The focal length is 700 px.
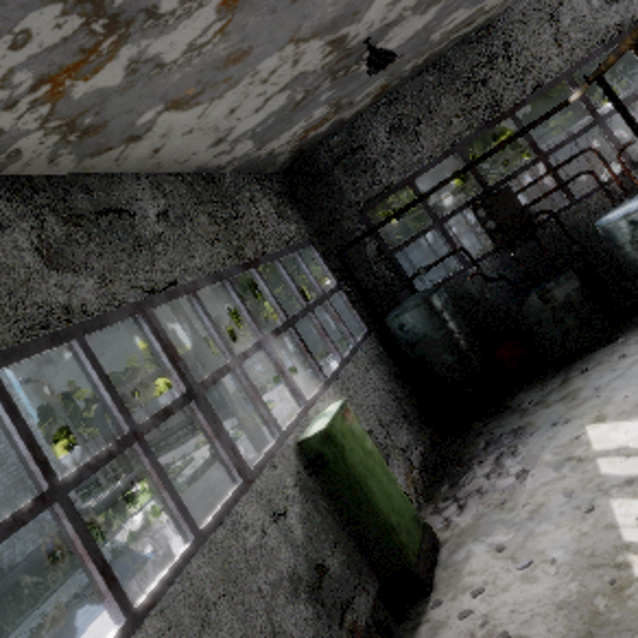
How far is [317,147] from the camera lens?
1630 centimetres

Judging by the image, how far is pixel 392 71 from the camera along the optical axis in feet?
44.9

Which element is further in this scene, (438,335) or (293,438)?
(438,335)

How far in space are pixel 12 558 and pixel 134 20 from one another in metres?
33.4

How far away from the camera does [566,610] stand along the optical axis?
775 centimetres

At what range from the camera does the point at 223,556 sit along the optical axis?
23.3 ft

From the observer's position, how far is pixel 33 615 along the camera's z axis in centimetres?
2465

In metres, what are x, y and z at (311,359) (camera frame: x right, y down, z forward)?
(-0.20, 0.61, 11.99)

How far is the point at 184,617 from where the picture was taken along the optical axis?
6196 mm

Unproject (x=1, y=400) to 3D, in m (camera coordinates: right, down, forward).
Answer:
(-2.62, 0.65, 5.59)

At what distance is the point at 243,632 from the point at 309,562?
68.9 inches

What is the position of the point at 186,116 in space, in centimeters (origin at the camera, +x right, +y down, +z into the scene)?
(-177, -270, 886)

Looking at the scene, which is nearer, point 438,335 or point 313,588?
point 313,588

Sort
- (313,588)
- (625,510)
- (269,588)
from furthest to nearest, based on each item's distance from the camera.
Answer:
(625,510) > (313,588) > (269,588)

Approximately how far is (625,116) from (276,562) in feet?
24.5

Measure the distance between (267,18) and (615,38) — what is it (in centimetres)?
993

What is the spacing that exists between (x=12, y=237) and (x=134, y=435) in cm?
231

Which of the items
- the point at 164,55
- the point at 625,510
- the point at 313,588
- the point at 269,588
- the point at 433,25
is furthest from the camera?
the point at 433,25

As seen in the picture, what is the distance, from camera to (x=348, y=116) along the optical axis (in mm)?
15326

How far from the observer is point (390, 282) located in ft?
54.4

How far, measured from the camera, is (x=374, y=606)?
9.27 m

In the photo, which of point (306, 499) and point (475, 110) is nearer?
point (306, 499)

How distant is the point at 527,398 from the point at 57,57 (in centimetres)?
1167
